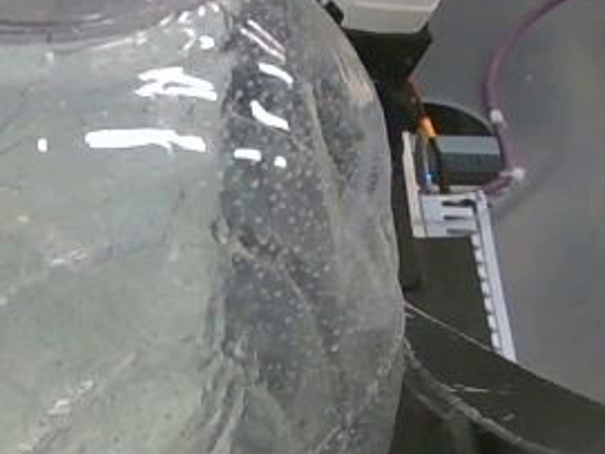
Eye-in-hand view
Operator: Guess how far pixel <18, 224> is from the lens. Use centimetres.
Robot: 6.4cm
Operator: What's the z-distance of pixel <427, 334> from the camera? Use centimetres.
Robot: 10.8cm
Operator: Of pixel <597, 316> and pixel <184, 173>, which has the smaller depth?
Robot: pixel <184, 173>
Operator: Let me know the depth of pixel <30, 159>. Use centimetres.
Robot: 6.4cm
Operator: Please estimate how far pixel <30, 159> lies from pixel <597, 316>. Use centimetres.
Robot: 50.8cm
